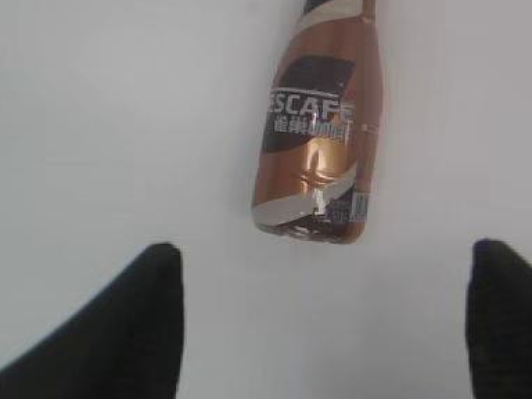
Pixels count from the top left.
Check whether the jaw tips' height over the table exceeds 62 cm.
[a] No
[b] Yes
a
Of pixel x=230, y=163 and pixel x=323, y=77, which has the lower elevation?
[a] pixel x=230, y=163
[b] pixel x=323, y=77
a
